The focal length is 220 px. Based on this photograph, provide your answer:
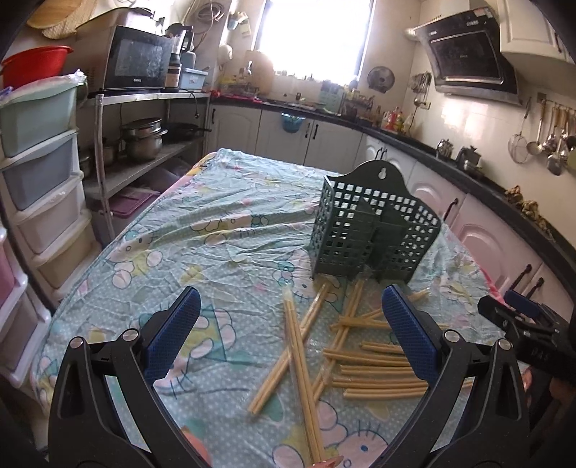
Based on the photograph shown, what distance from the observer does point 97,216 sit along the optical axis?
63.9cm

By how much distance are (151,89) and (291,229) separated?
35.46 inches

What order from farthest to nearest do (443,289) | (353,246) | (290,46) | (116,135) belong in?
(290,46), (116,135), (443,289), (353,246)

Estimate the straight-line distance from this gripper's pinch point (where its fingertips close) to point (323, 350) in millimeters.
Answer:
116

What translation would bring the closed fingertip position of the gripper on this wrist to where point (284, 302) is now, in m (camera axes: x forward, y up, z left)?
(0.110, -0.048, 0.003)

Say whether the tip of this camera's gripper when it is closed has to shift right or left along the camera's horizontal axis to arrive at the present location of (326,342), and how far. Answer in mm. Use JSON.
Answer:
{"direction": "right", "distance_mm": 42}

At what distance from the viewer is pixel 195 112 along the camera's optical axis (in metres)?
1.445

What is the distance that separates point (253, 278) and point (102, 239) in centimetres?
85.5

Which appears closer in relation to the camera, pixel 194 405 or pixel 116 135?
pixel 194 405

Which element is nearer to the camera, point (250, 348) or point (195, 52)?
point (250, 348)

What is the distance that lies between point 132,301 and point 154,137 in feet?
3.239

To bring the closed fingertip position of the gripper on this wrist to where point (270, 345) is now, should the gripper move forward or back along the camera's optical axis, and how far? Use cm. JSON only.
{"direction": "forward", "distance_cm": 7.1}

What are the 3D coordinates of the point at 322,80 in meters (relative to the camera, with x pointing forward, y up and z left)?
(1.835, 1.491, -0.351)

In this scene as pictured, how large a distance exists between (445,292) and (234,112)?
1.707 m

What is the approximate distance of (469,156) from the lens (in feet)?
3.015

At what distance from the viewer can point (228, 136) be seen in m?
1.606

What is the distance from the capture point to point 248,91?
5.727 ft

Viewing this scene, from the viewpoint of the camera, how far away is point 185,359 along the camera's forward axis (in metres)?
0.166

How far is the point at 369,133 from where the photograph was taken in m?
1.460

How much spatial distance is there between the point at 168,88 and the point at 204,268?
3.672 feet

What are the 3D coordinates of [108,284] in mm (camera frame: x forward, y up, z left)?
(201, -67, 221)

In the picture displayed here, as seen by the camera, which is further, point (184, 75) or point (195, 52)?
point (195, 52)

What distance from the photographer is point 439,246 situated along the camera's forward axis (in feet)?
1.462

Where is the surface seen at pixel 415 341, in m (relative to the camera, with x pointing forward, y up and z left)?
(0.069, -0.045, -0.051)

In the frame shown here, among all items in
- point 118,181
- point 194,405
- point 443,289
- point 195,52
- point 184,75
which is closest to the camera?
point 194,405

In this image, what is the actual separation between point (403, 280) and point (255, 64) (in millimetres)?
2207

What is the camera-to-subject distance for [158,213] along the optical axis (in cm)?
34.4
